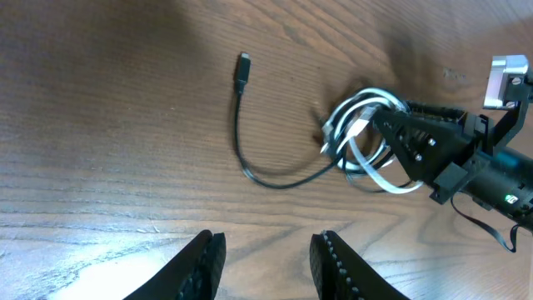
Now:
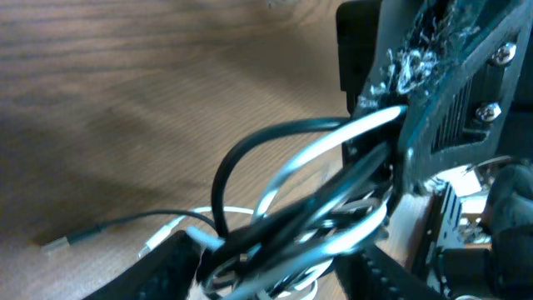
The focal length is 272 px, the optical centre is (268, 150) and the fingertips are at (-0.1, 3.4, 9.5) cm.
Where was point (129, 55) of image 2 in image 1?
[347, 43]
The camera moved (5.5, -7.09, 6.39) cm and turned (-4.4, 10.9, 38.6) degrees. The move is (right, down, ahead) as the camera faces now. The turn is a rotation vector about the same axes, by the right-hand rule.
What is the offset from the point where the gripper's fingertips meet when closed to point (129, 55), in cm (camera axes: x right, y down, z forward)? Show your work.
Match in image 1: (347, 43)
Lens distortion: small
Without the rotation = (347, 43) rotated by (4.4, -10.9, -38.6) degrees = (207, 11)
Disparity in x = 207 - 129 = 78 px
Pixels from centre = 207 - 268 = -61 px
Depth = (focal length * move right - pixels from centre * move ahead) / disparity = (272 * 5.5 - (-61) * 6.39) / 78 = (1496 - (-389.79)) / 78 = 1885.79 / 78 = 24.2 cm
Right of the camera ≈ -12.5 cm
Down from the camera ≈ -8.6 cm
From the fingertips = (right, down, depth) - fingertips = (-12.5, -8.6, 24.2) - (-0.1, 3.4, 9.5) = (-12.4, -12.0, 14.7) cm
Between the fingers? no
